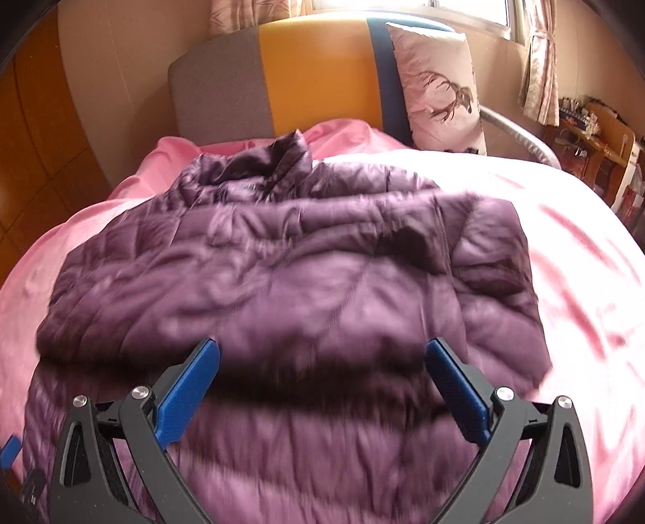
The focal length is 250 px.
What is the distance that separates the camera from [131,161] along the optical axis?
3.477 feet

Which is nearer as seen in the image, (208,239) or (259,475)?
(259,475)

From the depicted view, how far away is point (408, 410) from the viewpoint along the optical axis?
105mm

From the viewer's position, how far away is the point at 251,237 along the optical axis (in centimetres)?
17.5

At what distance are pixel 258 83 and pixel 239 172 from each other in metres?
0.66

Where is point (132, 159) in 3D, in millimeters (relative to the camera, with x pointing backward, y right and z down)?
(-1052, -1093, -605)

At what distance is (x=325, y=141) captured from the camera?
71.8cm

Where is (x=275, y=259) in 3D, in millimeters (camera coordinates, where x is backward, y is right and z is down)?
(-151, -29, -2)

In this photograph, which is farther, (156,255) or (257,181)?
(257,181)

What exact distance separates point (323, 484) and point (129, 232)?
266 millimetres

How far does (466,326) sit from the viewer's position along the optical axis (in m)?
0.12

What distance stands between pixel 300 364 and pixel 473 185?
283 millimetres

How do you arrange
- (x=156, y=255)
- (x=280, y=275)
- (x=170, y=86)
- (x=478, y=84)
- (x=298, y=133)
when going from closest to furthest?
(x=280, y=275), (x=156, y=255), (x=298, y=133), (x=170, y=86), (x=478, y=84)

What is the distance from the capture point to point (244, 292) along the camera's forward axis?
133mm

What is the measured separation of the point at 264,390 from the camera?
116 millimetres

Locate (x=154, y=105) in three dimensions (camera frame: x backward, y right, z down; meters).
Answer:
(-0.871, -0.841, -0.801)

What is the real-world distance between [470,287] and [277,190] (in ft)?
0.62

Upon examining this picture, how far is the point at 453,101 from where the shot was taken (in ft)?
2.04

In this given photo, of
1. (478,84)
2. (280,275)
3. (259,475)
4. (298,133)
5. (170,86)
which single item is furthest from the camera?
(478,84)

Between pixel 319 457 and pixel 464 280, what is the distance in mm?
134

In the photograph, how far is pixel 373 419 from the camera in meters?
0.11

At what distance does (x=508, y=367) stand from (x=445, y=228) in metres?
0.10

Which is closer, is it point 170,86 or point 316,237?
point 316,237
